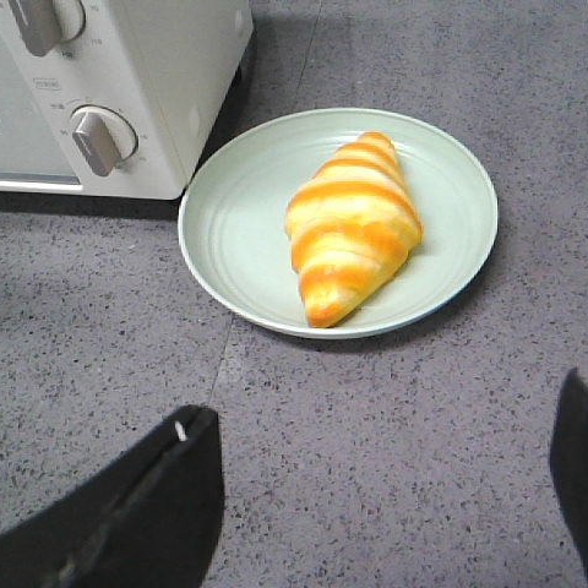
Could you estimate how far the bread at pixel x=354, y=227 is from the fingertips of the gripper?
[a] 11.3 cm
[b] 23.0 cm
b

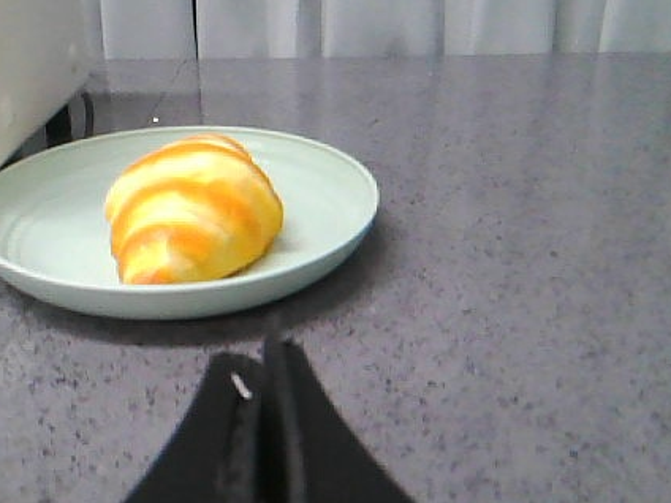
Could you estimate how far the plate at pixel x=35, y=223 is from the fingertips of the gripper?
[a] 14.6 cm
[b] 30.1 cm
b

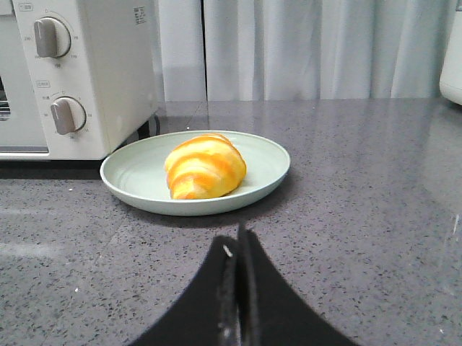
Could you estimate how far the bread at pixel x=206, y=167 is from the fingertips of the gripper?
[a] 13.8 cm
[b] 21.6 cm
b

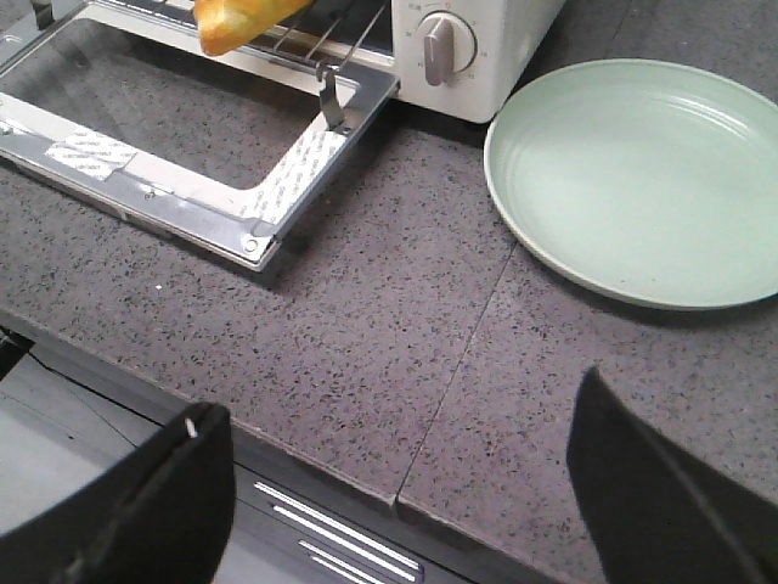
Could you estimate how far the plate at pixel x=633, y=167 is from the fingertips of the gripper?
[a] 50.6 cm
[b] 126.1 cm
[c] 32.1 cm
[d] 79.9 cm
c

